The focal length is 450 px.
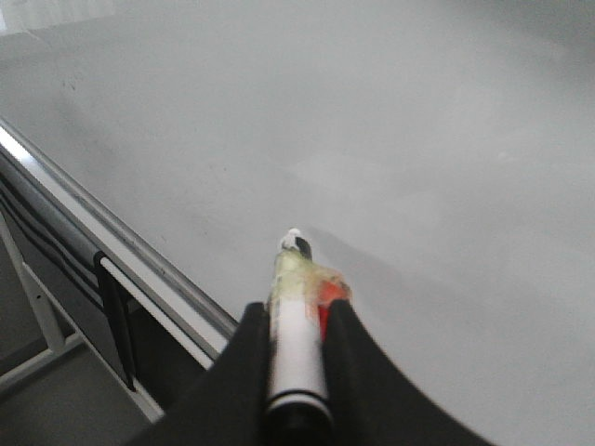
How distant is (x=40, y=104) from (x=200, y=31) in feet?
0.99

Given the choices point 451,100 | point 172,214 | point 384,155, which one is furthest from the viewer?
point 172,214

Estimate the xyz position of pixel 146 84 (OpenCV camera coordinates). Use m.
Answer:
(-0.099, -0.083, 0.294)

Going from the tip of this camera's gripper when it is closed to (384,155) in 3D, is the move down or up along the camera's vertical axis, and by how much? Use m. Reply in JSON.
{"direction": "up", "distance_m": 0.055}

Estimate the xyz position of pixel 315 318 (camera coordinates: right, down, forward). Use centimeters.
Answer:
(0.4, 2.8, 12.1)

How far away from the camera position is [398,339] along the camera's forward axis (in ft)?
0.75

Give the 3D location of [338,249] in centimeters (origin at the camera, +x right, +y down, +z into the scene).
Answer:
(1.9, 1.8, 23.2)

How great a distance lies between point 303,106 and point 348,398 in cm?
15.3

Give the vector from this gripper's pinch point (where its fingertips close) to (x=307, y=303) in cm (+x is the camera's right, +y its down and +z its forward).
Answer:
(0.1, -0.6, 1.3)

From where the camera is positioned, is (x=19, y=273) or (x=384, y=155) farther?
(x=19, y=273)

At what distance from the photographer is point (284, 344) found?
0.338 feet

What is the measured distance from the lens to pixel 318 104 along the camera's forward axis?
200 mm

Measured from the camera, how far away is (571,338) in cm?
16.3

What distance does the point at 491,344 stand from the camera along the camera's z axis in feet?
0.62

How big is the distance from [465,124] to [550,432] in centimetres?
13.1

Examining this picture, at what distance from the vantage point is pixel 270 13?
197mm

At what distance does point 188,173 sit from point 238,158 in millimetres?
61

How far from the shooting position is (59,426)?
3.732 feet

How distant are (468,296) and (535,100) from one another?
0.08 metres

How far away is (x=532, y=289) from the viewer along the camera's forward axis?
0.544 ft

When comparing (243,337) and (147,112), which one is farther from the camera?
(147,112)

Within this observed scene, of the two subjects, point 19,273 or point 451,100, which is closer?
point 451,100

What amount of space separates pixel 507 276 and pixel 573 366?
40 mm

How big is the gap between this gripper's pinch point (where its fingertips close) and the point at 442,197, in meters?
0.09

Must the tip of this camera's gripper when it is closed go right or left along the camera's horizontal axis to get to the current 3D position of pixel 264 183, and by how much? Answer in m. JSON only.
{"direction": "left", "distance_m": 0.021}

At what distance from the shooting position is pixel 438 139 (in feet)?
0.55

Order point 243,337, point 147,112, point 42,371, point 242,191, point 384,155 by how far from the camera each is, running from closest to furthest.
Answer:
point 243,337
point 384,155
point 242,191
point 147,112
point 42,371
